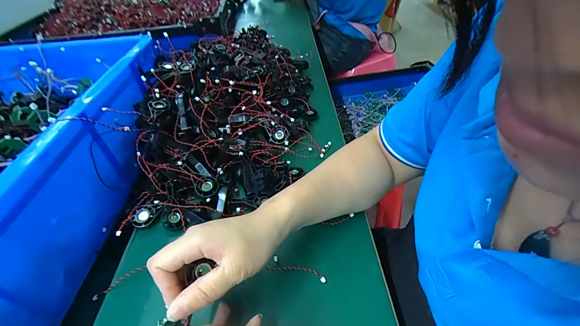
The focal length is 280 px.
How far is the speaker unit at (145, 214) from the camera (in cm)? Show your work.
Endpoints: (133, 225), (160, 204)
Physical size ≈ 4.4 cm
Apparent size = √((160 − 133)² + (225 − 204)²) = 34 px
Depth = focal length × physical size / apparent size = 280 × 4.4 / 34 = 36.2 cm
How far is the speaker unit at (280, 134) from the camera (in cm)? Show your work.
Endpoints: (269, 134), (289, 134)
Physical size ≈ 3.1 cm
Apparent size = 289 − 269 = 20 px
Depth = focal length × physical size / apparent size = 280 × 3.1 / 20 = 43.4 cm
